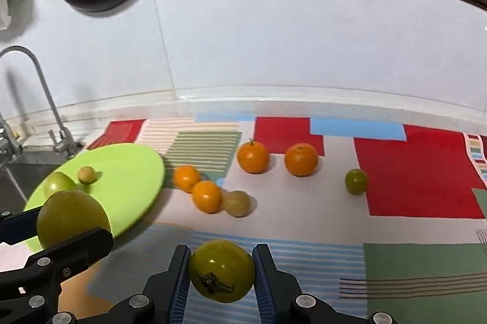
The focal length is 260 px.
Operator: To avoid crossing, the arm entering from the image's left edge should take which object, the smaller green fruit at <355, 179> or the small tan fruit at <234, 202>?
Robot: the small tan fruit
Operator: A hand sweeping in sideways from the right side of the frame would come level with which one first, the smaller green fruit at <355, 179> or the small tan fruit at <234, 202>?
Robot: the smaller green fruit
